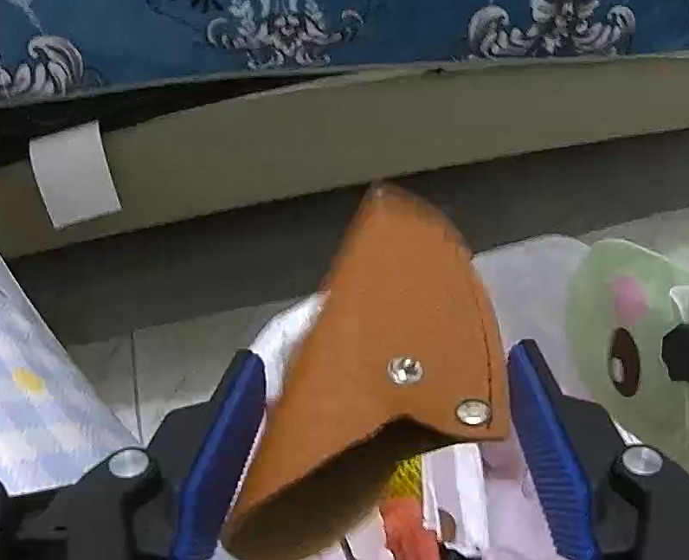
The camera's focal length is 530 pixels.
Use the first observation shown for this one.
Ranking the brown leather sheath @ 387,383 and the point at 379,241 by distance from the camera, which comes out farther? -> point at 379,241
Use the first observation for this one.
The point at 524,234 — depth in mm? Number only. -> 781
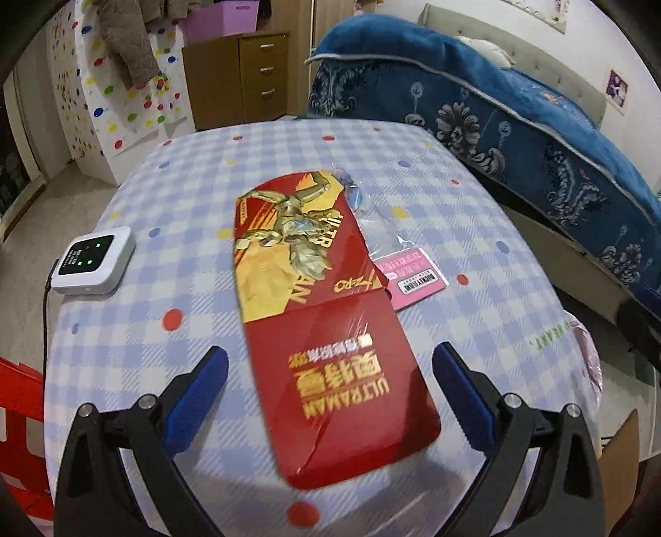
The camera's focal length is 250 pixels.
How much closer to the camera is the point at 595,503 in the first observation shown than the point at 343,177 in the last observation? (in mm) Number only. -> 150
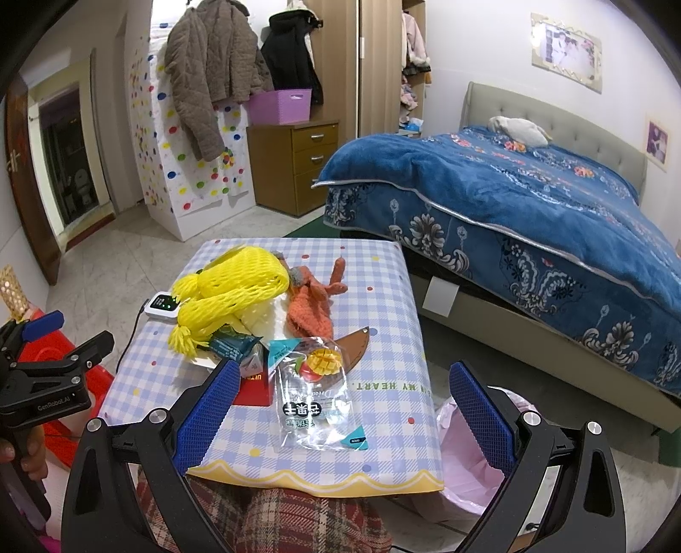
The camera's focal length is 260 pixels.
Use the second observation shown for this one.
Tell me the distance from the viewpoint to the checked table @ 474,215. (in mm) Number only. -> 209
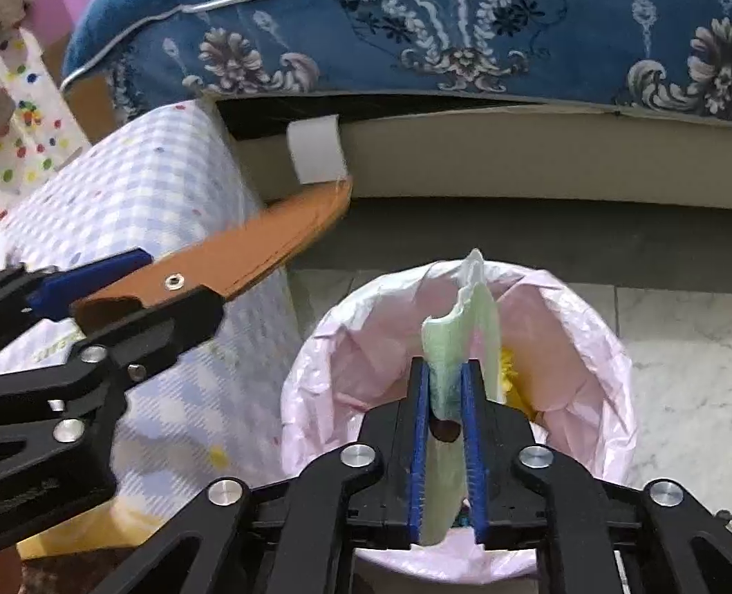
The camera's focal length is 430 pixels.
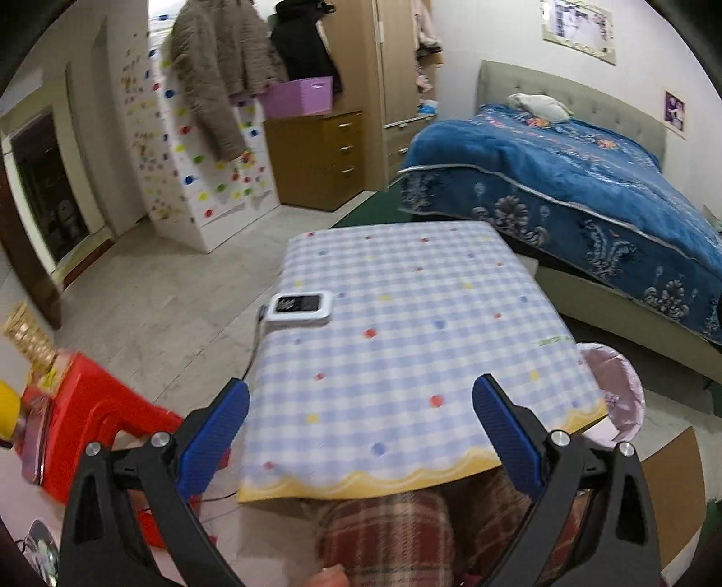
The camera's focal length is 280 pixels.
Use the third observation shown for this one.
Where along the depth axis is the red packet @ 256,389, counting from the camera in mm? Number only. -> 294
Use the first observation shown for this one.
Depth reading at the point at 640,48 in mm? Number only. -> 539
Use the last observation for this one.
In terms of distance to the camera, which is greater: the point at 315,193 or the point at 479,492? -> point at 315,193
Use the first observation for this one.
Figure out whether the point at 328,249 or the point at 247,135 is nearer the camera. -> point at 247,135
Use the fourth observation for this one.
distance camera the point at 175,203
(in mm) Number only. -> 354
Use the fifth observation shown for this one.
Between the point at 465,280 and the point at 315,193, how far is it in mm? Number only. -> 1337
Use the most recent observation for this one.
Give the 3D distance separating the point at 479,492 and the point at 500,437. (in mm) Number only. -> 257
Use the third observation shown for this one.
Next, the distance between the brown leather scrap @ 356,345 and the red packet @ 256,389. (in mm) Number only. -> 144
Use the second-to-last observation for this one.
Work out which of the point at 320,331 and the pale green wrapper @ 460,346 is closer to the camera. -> pale green wrapper @ 460,346
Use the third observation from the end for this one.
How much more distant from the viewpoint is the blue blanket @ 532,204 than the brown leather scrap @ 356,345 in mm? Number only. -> 102
